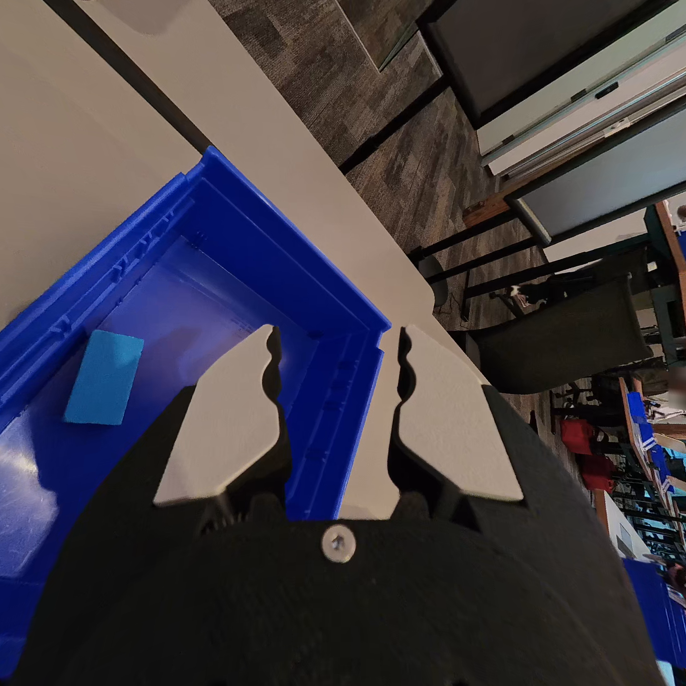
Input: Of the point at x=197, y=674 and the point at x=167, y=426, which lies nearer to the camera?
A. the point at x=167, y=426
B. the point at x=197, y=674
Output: B
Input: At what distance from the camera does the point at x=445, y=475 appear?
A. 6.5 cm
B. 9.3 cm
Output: A
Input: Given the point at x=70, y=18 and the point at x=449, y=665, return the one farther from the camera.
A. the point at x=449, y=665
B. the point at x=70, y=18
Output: B
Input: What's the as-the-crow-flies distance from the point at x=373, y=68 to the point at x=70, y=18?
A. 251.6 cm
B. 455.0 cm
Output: A
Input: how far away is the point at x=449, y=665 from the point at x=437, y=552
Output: 1.3 cm.
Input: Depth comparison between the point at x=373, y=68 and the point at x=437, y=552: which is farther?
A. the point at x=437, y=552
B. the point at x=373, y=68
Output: B
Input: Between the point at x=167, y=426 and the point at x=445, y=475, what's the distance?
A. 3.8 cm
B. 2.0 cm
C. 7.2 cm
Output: C
